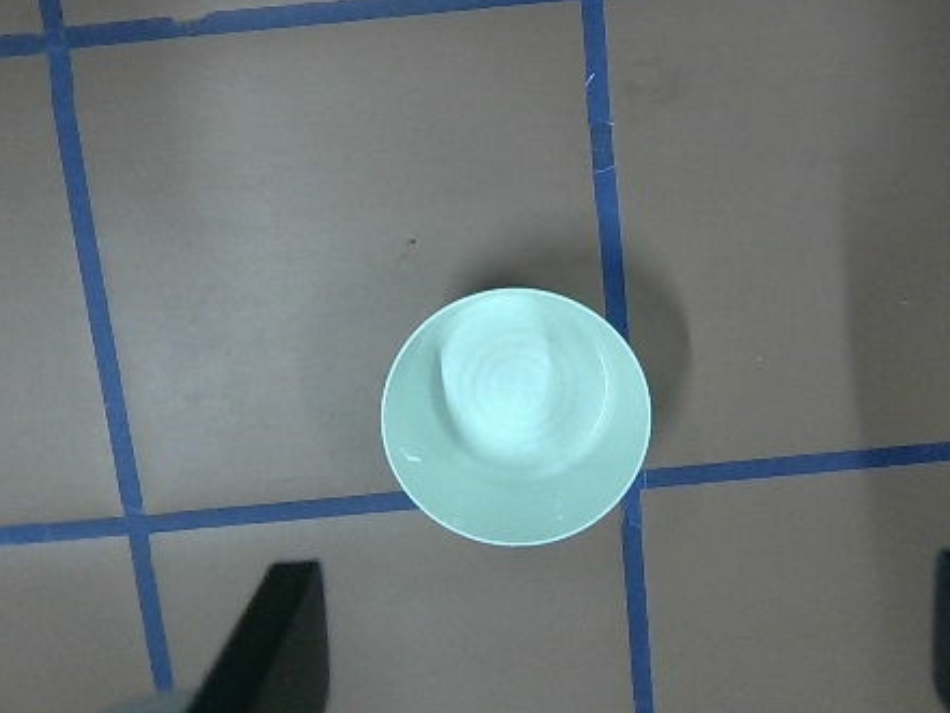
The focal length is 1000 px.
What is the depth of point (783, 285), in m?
0.475
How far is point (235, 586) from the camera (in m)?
0.500
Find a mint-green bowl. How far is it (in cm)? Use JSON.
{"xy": [515, 414], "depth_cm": 48.3}
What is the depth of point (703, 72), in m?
0.458
